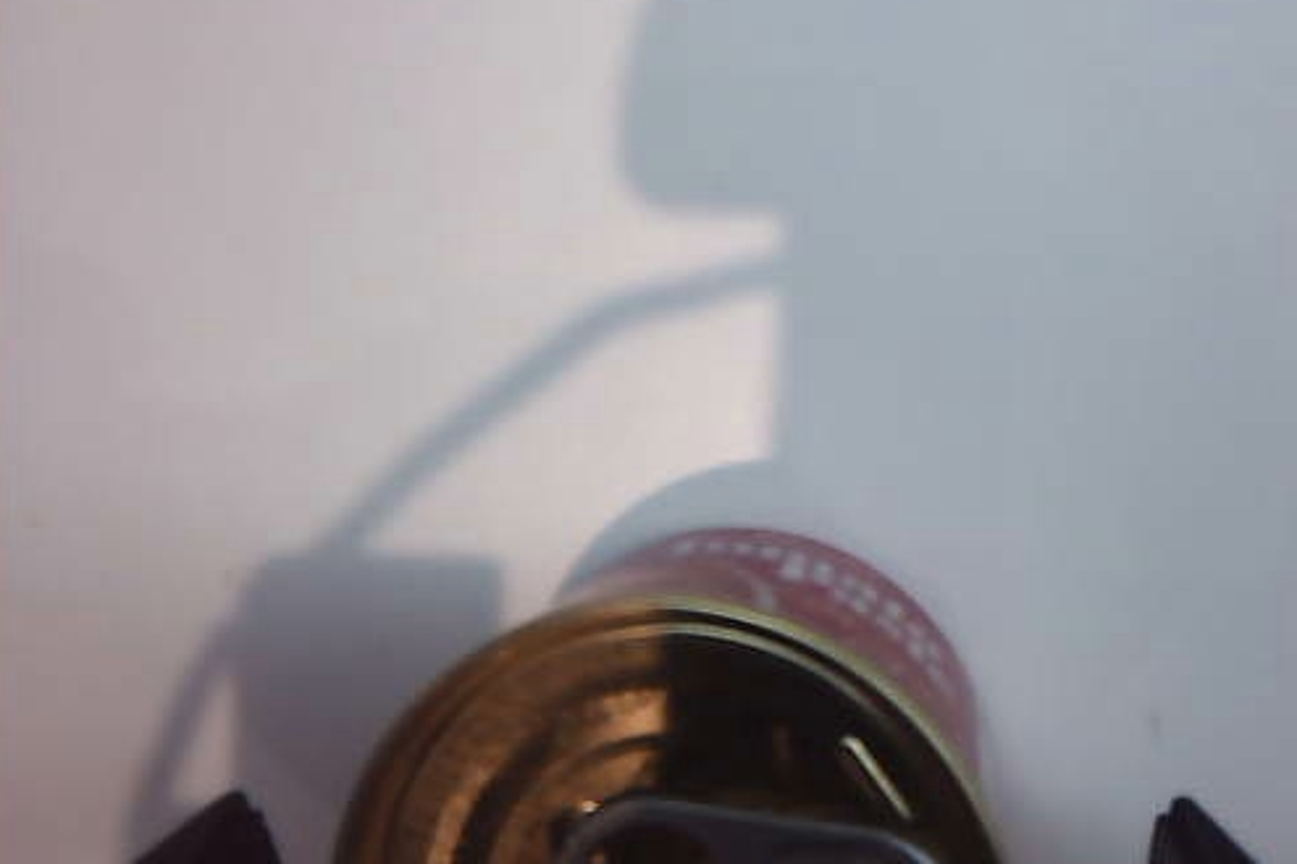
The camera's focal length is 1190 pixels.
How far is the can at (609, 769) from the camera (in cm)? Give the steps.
Actual size ~ 5.0 cm
Endpoints: (366, 769), (975, 769)
Size in the image = 975 - 366 = 609 px
Depth = focal length * actual size / size in the image = 1190 * 5.0 / 609 = 9.8 cm
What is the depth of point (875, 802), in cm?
9.2
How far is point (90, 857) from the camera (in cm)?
13.9
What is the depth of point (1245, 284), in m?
0.122
